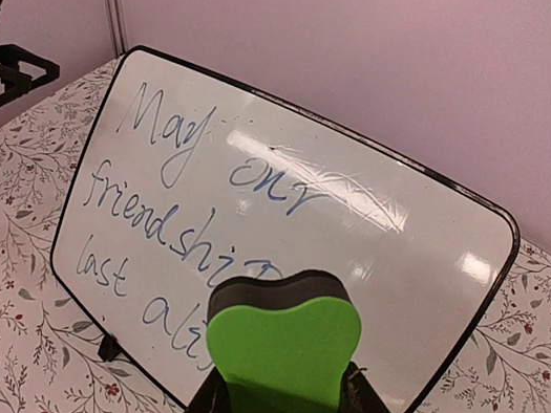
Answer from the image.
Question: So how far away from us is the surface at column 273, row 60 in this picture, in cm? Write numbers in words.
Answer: sixty centimetres

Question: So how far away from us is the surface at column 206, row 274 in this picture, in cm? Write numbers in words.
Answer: thirty centimetres

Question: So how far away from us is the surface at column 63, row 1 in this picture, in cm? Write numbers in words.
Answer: sixty-two centimetres

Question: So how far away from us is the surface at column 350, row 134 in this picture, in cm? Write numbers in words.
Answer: twenty-six centimetres

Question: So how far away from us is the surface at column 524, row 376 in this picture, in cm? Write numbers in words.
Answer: thirty-five centimetres

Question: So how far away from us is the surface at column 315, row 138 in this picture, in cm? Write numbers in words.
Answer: twenty-seven centimetres

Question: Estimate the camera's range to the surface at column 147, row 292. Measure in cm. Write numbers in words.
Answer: thirty-two centimetres

